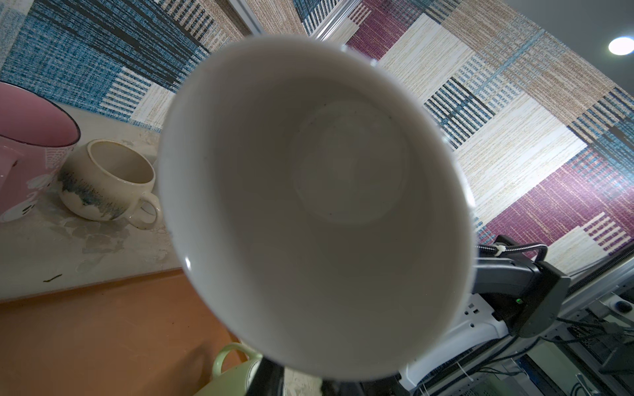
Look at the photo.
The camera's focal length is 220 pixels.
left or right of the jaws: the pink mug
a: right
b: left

b

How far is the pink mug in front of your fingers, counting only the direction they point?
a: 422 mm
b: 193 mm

b

